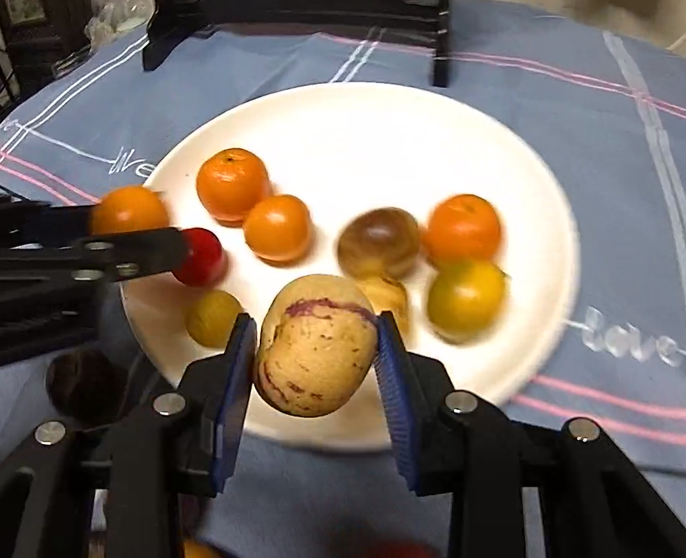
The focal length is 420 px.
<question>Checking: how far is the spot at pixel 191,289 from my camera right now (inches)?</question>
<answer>8.5</answer>
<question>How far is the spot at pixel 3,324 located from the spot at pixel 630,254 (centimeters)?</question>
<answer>30.5</answer>
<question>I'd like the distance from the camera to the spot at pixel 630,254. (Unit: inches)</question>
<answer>8.8</answer>
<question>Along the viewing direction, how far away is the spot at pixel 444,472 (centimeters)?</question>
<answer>6.8</answer>
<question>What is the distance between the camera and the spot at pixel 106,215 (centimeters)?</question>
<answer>15.2</answer>
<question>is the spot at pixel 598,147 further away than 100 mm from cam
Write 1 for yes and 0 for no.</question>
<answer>1</answer>
